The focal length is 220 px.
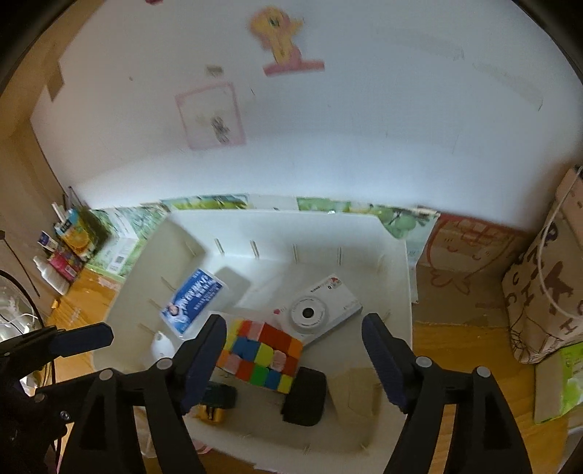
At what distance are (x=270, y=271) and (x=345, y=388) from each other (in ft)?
0.59

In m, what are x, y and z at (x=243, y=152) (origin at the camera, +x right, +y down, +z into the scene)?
(-0.053, -0.109, 0.210)

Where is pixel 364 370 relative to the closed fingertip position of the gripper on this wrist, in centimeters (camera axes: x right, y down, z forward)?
(6.5, 7.2, 6.0)

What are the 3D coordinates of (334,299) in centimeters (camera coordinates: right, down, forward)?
(4.4, 4.7, 24.7)

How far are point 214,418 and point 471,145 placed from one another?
1.162ft

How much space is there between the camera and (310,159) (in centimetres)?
20.2

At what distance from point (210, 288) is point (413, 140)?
0.27m

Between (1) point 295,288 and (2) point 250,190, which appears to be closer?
(2) point 250,190

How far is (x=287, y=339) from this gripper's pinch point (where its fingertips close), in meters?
0.08

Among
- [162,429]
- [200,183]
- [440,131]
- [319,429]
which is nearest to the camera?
[162,429]

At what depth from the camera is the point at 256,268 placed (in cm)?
31.3

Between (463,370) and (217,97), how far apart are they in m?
0.39

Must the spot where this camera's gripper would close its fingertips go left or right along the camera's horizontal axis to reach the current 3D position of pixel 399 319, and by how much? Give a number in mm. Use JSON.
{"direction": "right", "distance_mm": 89}

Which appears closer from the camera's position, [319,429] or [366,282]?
[319,429]

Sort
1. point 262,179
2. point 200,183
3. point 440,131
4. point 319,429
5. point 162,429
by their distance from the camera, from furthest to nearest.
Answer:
point 200,183 > point 262,179 > point 319,429 > point 440,131 > point 162,429

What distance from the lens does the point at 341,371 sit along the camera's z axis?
0.20 meters

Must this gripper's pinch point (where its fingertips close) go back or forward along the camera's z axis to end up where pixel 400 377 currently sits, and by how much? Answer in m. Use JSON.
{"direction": "back", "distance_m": 0.062}

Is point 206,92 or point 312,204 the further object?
point 312,204

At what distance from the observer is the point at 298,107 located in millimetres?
162

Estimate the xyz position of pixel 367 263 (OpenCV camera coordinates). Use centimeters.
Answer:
(9.3, 0.7, 27.7)

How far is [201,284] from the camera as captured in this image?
26.6cm

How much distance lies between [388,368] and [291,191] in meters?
0.20

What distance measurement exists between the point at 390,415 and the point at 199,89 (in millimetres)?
334

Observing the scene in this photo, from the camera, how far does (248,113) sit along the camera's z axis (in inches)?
6.87

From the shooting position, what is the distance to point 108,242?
425 millimetres

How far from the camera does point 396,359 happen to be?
75 millimetres

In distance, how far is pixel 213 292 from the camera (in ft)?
0.84
